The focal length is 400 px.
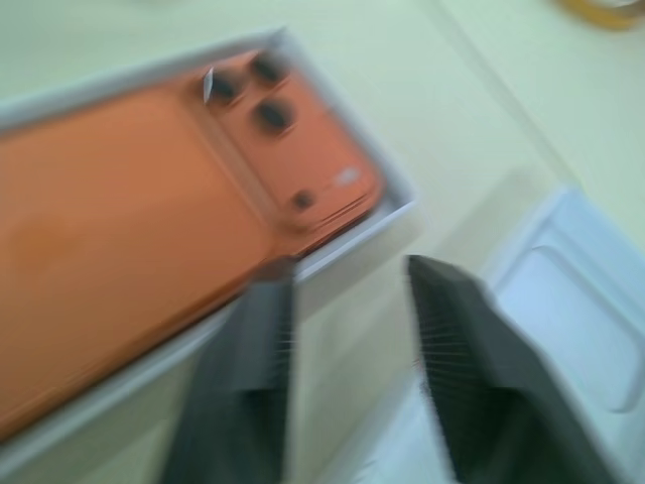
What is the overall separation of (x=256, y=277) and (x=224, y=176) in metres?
0.062

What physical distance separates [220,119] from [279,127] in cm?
2.1

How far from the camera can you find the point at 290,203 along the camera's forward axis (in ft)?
0.438

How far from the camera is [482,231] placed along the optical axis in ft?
0.574

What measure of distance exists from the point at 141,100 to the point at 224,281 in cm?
7.2

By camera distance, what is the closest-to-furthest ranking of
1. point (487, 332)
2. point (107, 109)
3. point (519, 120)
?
point (487, 332), point (107, 109), point (519, 120)

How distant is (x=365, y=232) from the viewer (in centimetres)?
14.9

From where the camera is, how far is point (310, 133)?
148 millimetres

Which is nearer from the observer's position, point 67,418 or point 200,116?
point 67,418

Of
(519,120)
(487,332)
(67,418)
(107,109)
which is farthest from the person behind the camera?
(519,120)

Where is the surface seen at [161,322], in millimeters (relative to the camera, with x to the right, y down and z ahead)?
(-42, 22, 106)

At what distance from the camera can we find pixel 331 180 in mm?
141

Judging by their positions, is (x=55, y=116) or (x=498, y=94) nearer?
(x=55, y=116)

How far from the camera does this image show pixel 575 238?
7.47 inches

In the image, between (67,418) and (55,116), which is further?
(55,116)

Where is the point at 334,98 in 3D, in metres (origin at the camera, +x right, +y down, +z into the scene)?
(0.008, -0.064, 0.179)

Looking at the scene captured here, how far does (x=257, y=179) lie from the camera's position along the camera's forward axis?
136mm

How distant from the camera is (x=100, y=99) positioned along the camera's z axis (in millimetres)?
148

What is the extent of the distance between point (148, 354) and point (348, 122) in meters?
0.123

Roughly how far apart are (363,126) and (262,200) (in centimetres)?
7.1

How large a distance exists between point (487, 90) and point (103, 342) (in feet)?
0.740

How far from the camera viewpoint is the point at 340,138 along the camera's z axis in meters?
0.150

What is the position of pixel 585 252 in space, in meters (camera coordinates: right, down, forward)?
(0.127, 0.005, 0.187)
